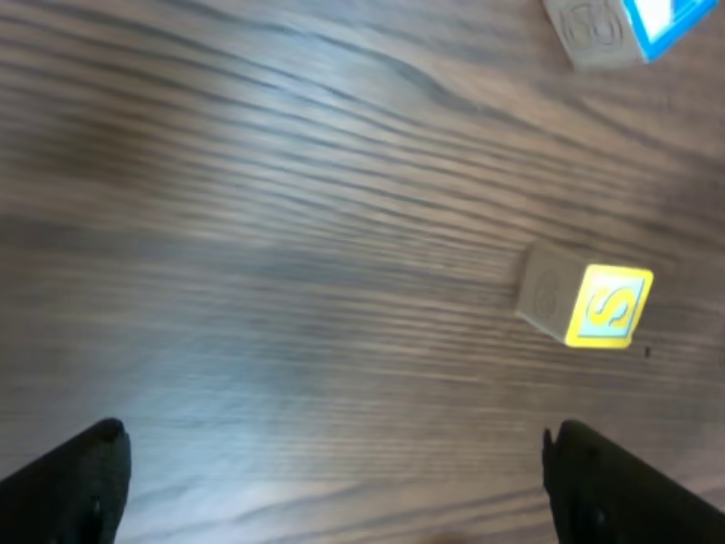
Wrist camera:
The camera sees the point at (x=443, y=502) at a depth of 22 cm.
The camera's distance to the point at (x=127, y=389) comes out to 16 cm.
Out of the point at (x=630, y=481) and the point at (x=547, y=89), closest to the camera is the point at (x=630, y=481).
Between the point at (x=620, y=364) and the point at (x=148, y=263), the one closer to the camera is the point at (x=148, y=263).
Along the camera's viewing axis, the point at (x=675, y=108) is 20 cm out.
